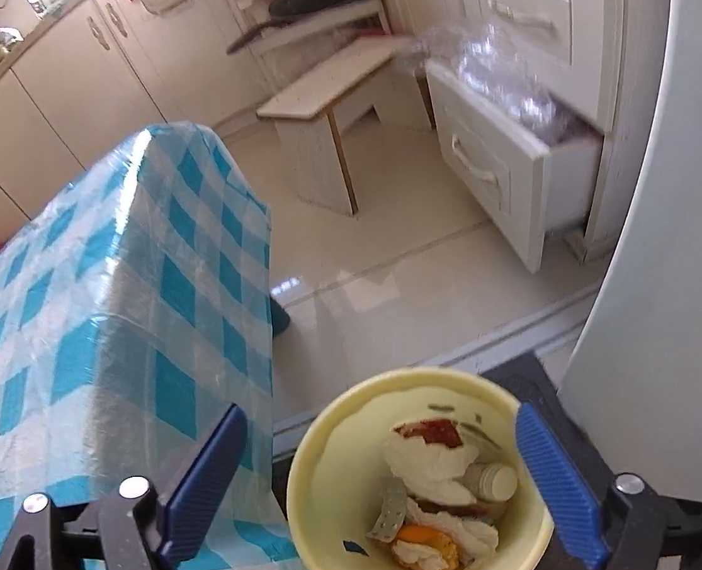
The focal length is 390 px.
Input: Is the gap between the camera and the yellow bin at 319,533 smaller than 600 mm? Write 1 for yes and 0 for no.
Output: 1
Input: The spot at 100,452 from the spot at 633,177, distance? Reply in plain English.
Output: Around 624 mm, point to point.
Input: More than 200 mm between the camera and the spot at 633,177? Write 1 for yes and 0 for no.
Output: 1
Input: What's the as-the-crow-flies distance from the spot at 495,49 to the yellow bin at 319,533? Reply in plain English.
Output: About 602 mm, straight-line.
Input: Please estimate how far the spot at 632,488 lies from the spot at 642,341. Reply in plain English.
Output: Just about 227 mm.
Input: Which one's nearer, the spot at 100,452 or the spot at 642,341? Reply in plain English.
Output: The nearer one is the spot at 100,452.
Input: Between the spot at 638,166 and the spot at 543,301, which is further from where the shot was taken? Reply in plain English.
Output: My answer is the spot at 543,301.
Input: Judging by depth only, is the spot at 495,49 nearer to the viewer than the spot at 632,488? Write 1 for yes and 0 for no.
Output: 0
